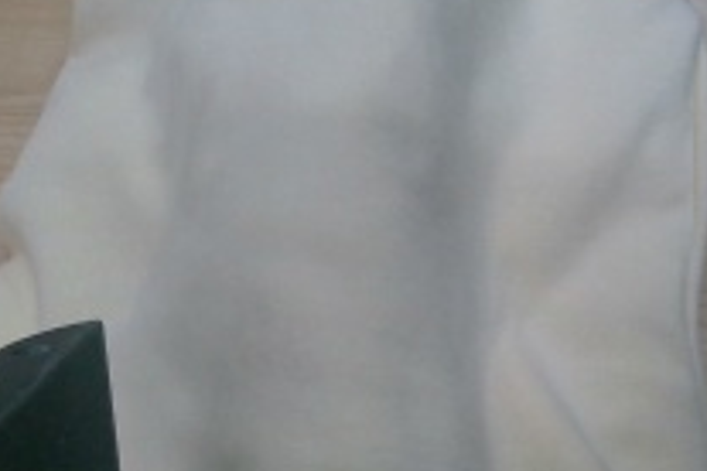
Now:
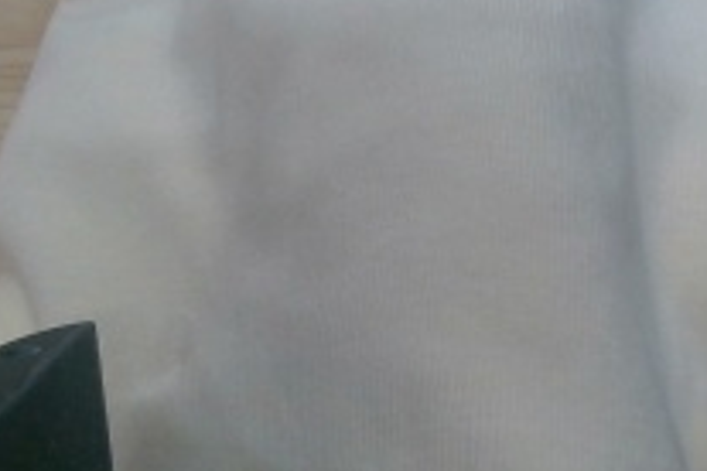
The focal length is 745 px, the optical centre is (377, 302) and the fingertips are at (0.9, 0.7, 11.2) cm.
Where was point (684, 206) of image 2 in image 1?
[511, 197]
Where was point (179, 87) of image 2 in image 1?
[146, 117]
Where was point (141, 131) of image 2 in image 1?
[117, 150]
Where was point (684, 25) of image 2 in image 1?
[529, 69]
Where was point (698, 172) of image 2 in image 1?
[523, 173]
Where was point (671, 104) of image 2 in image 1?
[509, 127]
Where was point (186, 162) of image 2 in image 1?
[146, 170]
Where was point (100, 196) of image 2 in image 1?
[89, 197]
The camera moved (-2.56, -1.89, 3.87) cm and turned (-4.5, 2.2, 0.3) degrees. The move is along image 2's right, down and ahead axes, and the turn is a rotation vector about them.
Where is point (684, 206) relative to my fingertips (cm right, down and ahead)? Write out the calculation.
In image 1: (511, 197)
Lens distortion: small
With the camera's turn undone = (511, 197) rotated by (4.5, -2.2, -0.3) degrees = (483, 137)
Parallax in x = 483 - 684 = -201 px
Pixels from centre = 483 - 377 = 106 px
Depth = (focal length * move right - pixels from centre * move ahead) / parallax = (745 * (-2.56) - 106 * 3.87) / (-201) = (-1907.2 - 410.22) / (-201) = -2317.42 / (-201) = 11.5 cm
Right of the camera = (x - centre x) * depth / focal length = (684 - 377) * 11.5 / 745 = 4.7 cm
Down from the camera = (y - centre y) * depth / focal length = (206 - 302) * 11.5 / 745 = -1.5 cm
Offset = (right, down, depth) - fingertips = (4.7, -1.5, 11.5) - (0.9, 0.7, 11.2) = (3.8, -2.2, 0.3) cm
Between the fingers? no
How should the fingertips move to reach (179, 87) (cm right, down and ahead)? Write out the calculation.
In image 1: (146, 117)
Lens distortion: small
With the camera's turn undone = (146, 117) rotated by (4.5, -2.2, -0.3) degrees = (107, 52)
Parallax in x = 107 - 179 = -72 px
Pixels from centre = 107 - 377 = -270 px
Depth = (focal length * move right - pixels from centre * move ahead) / parallax = (745 * (-2.56) - (-270) * 3.87) / (-72) = (-1907.2 - (-1044.9)) / (-72) = -862.3 / (-72) = 12.0 cm
Right of the camera = (x - centre x) * depth / focal length = (179 - 377) * 12.0 / 745 = -3.2 cm
Down from the camera = (y - centre y) * depth / focal length = (87 - 302) * 12.0 / 745 = -3.5 cm
Offset = (right, down, depth) - fingertips = (-3.2, -3.5, 12.0) - (0.9, 0.7, 11.2) = (-4.1, -4.2, 0.8) cm
Between the fingers? no
